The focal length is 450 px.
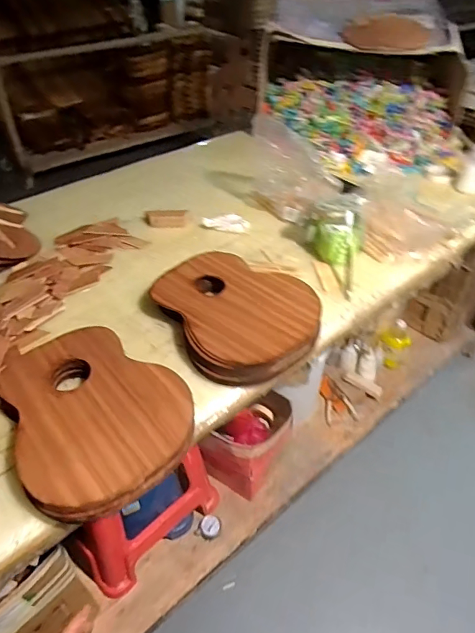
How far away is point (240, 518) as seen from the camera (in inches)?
49.68

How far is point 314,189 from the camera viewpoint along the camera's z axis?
112.4 cm

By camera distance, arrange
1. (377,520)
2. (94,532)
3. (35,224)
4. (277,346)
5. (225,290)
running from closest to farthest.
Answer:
(277,346) < (225,290) < (94,532) < (35,224) < (377,520)

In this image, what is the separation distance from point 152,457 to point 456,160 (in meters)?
1.234

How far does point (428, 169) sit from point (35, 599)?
1.443 metres

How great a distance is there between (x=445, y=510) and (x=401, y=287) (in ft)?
2.542

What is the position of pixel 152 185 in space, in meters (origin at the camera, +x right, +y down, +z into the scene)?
(-0.254, -0.389, 1.326)

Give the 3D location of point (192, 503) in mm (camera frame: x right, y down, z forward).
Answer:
(-121, 503, 1197)

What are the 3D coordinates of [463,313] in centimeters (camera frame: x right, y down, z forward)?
(87.6, -1.1, 173.1)

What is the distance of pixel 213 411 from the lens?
0.705 m

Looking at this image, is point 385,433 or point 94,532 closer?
point 94,532

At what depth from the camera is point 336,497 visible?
1.365 metres

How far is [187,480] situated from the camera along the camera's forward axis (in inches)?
45.98

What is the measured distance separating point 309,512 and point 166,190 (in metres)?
1.053

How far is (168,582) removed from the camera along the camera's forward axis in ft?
3.772

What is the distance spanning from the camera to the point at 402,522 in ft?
4.344

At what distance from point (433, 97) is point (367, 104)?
216mm

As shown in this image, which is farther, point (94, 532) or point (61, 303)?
point (94, 532)

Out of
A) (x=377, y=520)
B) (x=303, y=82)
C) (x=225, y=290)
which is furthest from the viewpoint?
(x=303, y=82)

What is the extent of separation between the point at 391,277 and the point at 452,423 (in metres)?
0.884

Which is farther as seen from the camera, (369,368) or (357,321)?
(369,368)

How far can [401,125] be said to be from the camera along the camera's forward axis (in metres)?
1.409

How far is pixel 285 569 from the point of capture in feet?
4.254
